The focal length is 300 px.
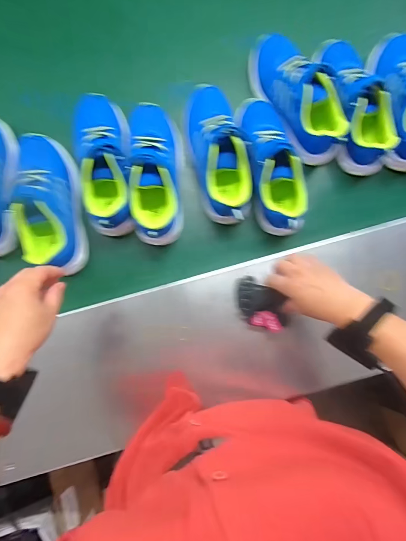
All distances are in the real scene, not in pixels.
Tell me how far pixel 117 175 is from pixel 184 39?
659mm

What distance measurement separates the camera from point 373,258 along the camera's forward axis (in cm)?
53.5

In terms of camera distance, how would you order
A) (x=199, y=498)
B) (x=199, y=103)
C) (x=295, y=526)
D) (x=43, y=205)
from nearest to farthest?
(x=295, y=526) → (x=199, y=498) → (x=43, y=205) → (x=199, y=103)

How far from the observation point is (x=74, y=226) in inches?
20.29

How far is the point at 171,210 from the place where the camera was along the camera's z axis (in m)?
0.484

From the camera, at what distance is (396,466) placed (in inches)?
8.14

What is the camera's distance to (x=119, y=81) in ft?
2.930

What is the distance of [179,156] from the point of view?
0.548 m

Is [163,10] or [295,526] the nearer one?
[295,526]

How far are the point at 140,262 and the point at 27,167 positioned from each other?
248mm

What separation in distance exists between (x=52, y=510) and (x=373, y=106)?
3.609 ft

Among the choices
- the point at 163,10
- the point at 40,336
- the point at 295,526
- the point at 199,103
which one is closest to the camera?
the point at 295,526

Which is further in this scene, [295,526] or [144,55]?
[144,55]

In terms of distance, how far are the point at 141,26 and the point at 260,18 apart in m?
0.332

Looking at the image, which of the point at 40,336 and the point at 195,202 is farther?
the point at 195,202

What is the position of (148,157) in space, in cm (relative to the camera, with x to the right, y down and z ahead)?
(-8.6, -17.8, 46.9)

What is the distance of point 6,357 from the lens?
11.29 inches

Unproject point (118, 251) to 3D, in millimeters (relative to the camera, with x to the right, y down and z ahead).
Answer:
(-153, -33, 538)

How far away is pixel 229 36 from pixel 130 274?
2.589 feet

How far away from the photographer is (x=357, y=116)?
19.57 inches

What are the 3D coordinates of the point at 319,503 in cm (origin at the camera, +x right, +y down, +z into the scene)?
(7.3, 14.6, 18.6)

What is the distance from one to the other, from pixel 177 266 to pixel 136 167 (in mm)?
183

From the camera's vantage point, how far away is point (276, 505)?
19.0 cm
